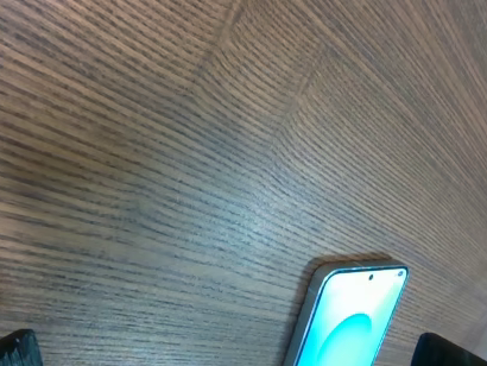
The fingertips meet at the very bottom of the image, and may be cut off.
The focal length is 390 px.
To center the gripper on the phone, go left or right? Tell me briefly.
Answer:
right
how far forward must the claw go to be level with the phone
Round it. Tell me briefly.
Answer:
0.08 m.
